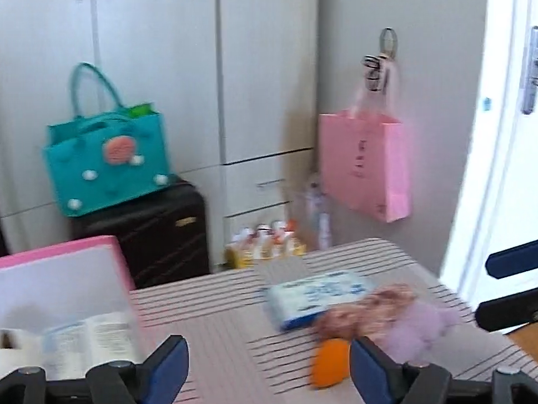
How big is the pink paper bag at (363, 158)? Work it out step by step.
Real size ≈ 33.8 cm
Edges: (360, 93), (367, 214)
Apparent size = √((367 − 360)² + (214 − 93)²) = 121 px
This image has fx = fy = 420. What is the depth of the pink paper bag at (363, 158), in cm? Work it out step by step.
Distance = focal length × real size ÷ apparent size = 420 × 33.8 ÷ 121 = 117.3 cm
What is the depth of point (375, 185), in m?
1.060
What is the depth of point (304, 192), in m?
1.432
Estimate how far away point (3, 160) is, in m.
0.936
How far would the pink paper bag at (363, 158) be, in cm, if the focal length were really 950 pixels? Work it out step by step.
Distance = focal length × real size ÷ apparent size = 950 × 33.8 ÷ 121 = 265.4 cm
